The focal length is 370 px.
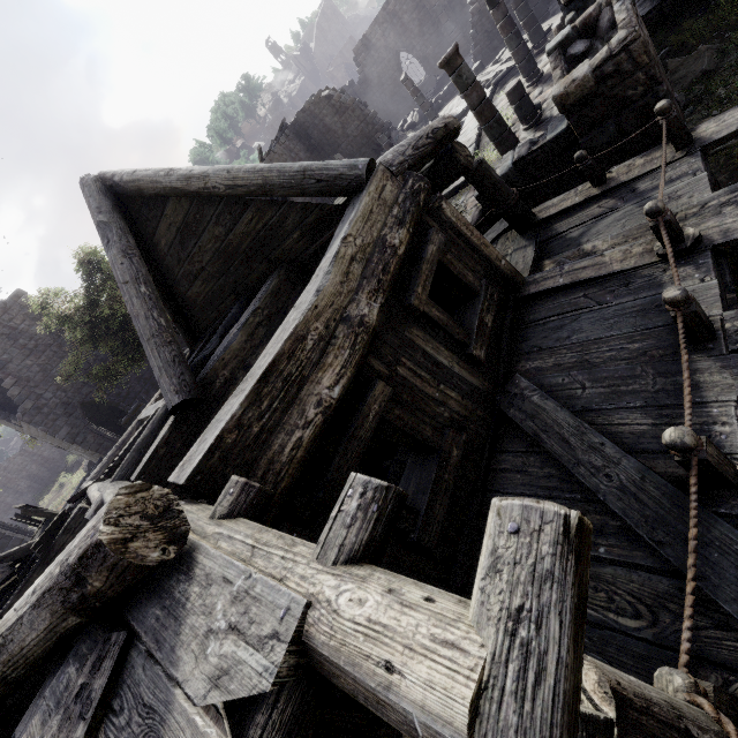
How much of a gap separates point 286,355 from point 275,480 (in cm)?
108

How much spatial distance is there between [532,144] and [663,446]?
7304 mm

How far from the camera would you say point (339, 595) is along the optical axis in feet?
4.58

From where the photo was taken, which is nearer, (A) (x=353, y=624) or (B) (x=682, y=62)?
(A) (x=353, y=624)

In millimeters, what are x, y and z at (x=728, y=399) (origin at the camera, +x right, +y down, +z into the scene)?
(3196, 272, 3283)

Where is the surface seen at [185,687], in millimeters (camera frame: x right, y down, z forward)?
(-748, 1296, 1500)

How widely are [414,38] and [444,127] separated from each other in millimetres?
33954

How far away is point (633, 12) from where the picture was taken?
5.99m

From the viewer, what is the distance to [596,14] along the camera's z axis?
660 cm

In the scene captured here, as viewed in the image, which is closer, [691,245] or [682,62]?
[691,245]

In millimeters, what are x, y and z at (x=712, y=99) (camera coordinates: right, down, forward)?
(7412, -5818, 7973)

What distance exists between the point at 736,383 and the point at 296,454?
396 cm

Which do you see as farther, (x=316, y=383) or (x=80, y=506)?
(x=80, y=506)

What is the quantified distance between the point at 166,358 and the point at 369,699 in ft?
16.0

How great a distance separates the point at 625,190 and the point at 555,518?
6863 millimetres

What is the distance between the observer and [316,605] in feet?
4.62

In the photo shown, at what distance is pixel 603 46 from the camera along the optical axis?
21.4 ft

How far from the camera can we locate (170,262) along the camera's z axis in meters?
7.99

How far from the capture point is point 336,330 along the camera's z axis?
3734mm

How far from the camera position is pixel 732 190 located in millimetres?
4629

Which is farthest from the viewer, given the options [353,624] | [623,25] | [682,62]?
[682,62]

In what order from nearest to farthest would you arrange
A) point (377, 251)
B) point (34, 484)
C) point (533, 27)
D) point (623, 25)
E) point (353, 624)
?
point (353, 624)
point (377, 251)
point (623, 25)
point (533, 27)
point (34, 484)

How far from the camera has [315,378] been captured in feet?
11.3
